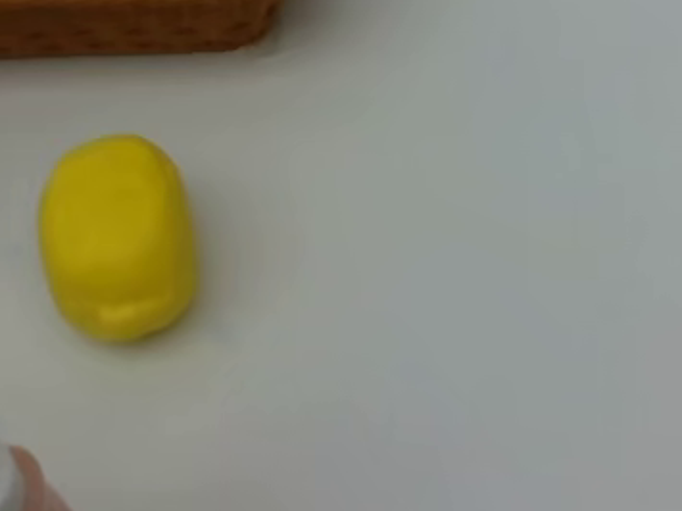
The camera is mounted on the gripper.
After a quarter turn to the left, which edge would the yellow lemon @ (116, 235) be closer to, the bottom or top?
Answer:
bottom
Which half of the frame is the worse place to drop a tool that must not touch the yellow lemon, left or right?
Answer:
left
